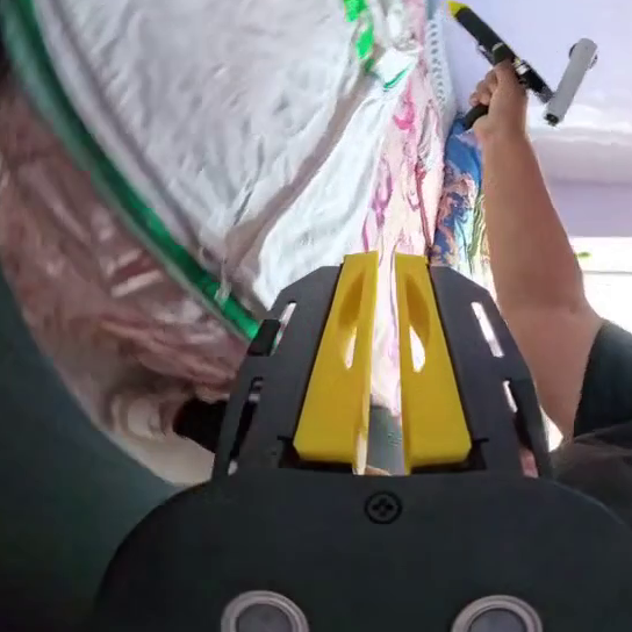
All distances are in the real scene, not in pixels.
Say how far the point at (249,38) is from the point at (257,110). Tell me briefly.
I get 5.5 cm.

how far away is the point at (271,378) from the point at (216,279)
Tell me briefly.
Somewhere around 20.4 cm.

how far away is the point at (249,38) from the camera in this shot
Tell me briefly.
Around 17.8 cm.

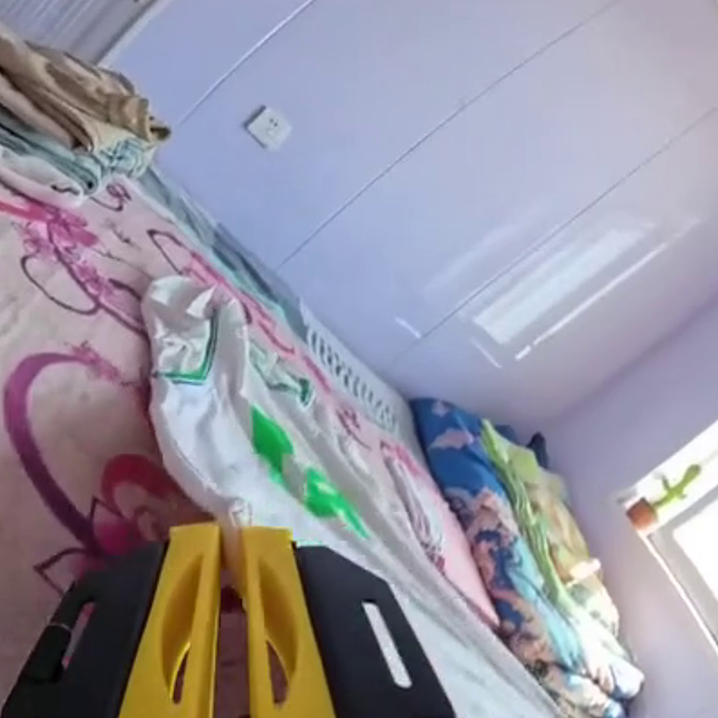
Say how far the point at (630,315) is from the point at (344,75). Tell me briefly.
I get 196.7 cm.

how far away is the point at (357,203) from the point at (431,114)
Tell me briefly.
Somewhere around 53.9 cm.

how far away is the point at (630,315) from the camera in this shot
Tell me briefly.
Around 288.4 cm.

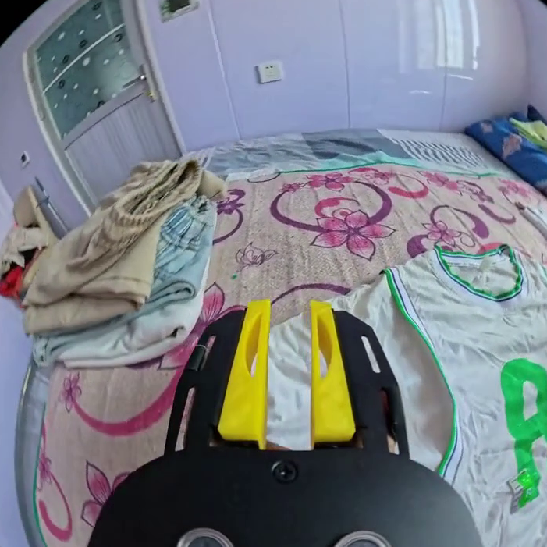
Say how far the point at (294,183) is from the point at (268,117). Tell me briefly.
I get 96.2 cm.

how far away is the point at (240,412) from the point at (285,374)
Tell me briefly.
Somewhere around 24.6 cm.

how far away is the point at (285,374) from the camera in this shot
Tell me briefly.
Around 28.7 cm.

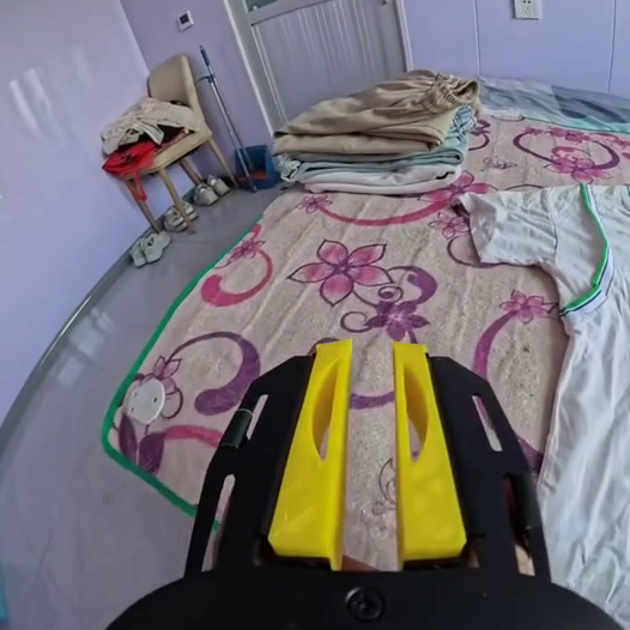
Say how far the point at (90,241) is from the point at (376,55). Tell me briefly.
I get 276.6 cm.

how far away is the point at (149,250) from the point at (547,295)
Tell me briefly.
Somewhere around 312.4 cm.

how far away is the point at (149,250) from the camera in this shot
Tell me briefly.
Around 289.8 cm.

